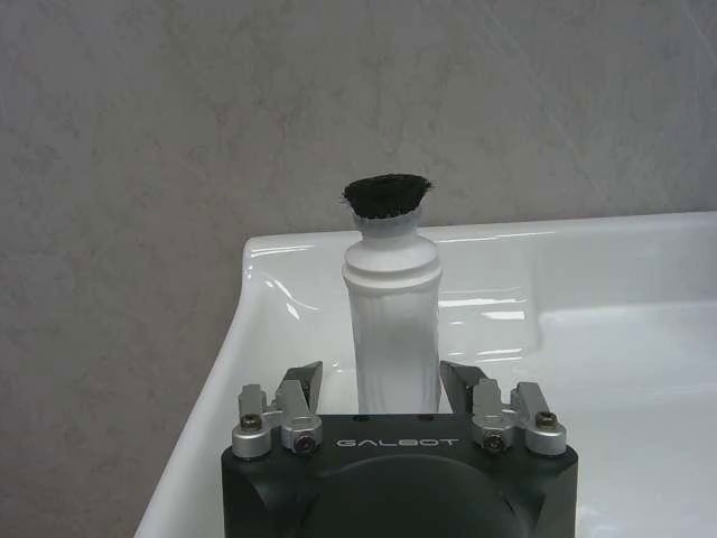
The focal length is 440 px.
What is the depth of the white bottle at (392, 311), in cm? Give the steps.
Real size ≈ 3.4 cm
Edge pixels: (351, 311), (437, 311)
Size in the image = 437 − 351 = 86 px
Depth = focal length × real size ÷ size in the image = 440 × 3.4 ÷ 86 = 17.4 cm
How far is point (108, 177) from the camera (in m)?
0.327
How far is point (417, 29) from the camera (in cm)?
29.1
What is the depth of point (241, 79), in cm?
30.0
